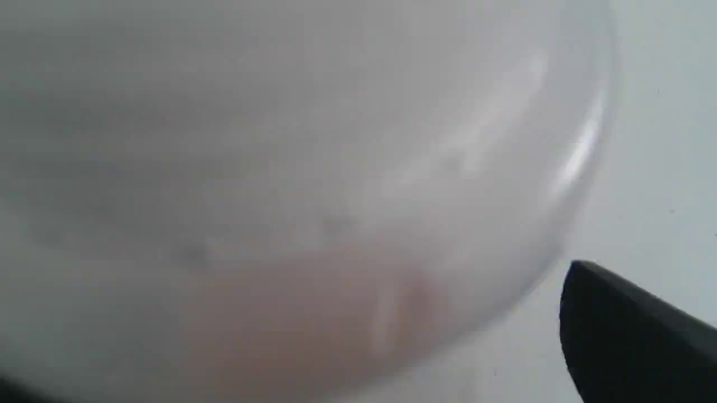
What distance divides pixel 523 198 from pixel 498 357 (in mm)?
69

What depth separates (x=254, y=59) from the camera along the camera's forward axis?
0.242 metres

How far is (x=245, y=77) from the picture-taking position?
0.237m

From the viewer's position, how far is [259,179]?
0.213 meters

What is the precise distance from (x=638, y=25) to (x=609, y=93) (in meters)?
0.054

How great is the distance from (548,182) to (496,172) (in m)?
0.022

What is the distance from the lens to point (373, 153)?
22.1cm

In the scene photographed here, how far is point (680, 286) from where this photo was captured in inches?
7.47

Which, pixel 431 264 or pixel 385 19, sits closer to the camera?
pixel 431 264

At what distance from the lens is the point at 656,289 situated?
189mm

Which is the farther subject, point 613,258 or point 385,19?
point 385,19

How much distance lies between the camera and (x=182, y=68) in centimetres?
23.5

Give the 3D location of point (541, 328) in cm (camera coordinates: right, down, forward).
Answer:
(6.5, 5.0, 18.0)

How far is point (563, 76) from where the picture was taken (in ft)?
0.808

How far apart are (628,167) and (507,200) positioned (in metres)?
0.056

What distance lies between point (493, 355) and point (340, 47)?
15.9cm

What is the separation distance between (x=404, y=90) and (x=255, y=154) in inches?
3.04

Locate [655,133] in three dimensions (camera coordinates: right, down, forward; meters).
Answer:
(0.133, -0.025, 0.227)

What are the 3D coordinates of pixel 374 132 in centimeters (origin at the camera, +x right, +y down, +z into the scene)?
(0.7, -2.6, 22.7)

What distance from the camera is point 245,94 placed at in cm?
23.3
